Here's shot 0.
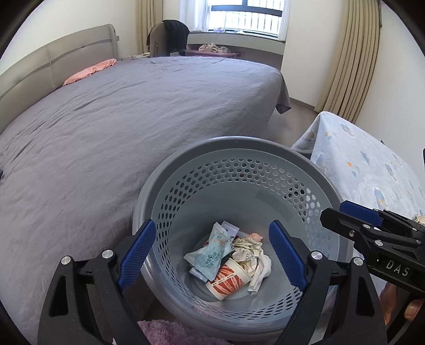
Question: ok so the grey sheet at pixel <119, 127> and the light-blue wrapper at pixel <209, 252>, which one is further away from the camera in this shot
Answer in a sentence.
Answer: Comparing the light-blue wrapper at pixel <209, 252> and the grey sheet at pixel <119, 127>, the more distant object is the light-blue wrapper.

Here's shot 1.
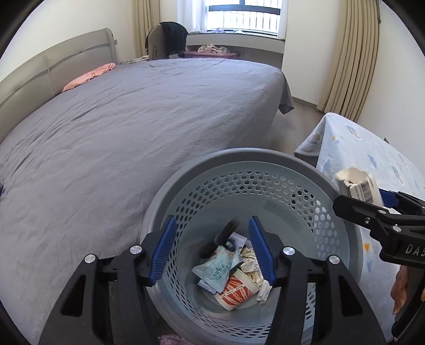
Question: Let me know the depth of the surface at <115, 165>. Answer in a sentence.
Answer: From where the picture was taken, the surface at <115, 165> is about 20cm away.

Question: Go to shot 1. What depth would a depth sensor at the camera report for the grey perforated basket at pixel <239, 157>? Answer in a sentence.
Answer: Along the camera's viewing axis, the grey perforated basket at pixel <239, 157> is 23cm out.

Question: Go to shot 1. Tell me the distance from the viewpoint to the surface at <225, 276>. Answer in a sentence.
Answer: The distance between the lens and the surface at <225, 276> is 27cm.

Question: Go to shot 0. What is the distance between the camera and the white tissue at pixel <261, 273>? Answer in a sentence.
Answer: The distance between the lens and the white tissue at pixel <261, 273> is 29cm.

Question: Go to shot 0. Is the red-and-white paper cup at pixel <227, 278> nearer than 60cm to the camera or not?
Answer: Yes.

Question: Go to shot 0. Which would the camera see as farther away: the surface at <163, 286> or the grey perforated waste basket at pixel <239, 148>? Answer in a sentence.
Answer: Given the surface at <163, 286> and the grey perforated waste basket at pixel <239, 148>, the farther one from the lens is the grey perforated waste basket at pixel <239, 148>.

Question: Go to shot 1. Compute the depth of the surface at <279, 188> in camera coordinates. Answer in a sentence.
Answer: From where the picture was taken, the surface at <279, 188> is about 26cm away.

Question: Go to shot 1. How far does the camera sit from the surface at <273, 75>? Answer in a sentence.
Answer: The distance from the camera to the surface at <273, 75> is 69cm.

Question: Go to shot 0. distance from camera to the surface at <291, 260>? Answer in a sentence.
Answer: Measured from the camera, the surface at <291, 260> is 7cm away.

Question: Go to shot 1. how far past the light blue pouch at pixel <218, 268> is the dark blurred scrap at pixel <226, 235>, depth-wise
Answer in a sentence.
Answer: Depth-wise, the dark blurred scrap at pixel <226, 235> exceeds the light blue pouch at pixel <218, 268> by 5cm.

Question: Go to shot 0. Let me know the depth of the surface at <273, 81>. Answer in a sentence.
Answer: The z-distance from the camera to the surface at <273, 81> is 67cm.

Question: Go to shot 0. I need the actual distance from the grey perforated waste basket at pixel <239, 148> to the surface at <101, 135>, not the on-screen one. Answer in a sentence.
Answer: The distance from the grey perforated waste basket at pixel <239, 148> to the surface at <101, 135> is 24cm.

